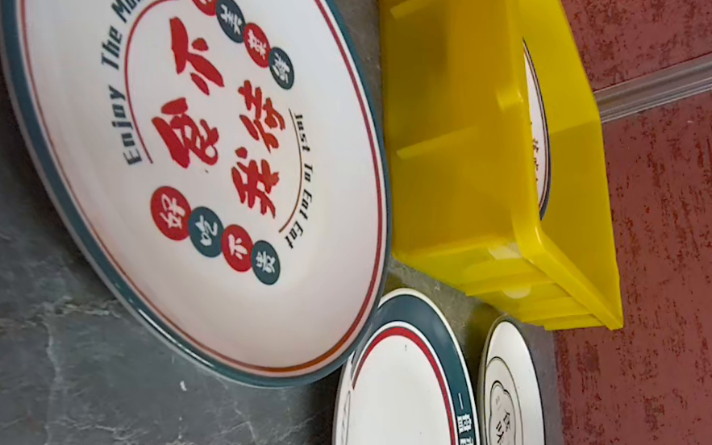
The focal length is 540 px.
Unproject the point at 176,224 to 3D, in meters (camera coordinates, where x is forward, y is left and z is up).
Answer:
(0.206, 0.065, -0.002)

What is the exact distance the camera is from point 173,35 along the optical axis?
229 mm

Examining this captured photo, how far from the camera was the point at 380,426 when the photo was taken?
29.3cm

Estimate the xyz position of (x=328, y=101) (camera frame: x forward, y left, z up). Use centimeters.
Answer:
(30.6, 1.4, 5.8)

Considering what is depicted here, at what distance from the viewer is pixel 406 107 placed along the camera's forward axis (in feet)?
1.231

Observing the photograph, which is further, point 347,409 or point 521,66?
point 521,66

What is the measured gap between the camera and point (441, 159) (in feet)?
1.135

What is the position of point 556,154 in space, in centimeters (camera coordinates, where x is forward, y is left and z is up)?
(65.3, -23.9, 7.1)

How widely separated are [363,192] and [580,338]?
1.909 ft

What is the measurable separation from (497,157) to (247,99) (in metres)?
0.144

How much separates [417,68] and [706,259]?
55.1 centimetres

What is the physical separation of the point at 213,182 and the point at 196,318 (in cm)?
5.6

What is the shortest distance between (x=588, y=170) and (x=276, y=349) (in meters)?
0.511

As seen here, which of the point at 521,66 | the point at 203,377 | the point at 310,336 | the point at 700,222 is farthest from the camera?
the point at 700,222

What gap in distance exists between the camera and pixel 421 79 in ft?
1.219

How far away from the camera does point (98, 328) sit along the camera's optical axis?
0.581 feet

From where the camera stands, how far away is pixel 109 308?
182mm

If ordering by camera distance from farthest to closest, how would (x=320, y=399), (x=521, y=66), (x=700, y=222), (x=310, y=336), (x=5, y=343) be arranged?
1. (x=700, y=222)
2. (x=521, y=66)
3. (x=320, y=399)
4. (x=310, y=336)
5. (x=5, y=343)

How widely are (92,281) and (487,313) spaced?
1.256 feet

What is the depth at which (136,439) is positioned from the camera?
6.97 inches

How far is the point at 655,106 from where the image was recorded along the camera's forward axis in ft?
2.564

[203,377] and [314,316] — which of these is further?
[314,316]

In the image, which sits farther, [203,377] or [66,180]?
[203,377]
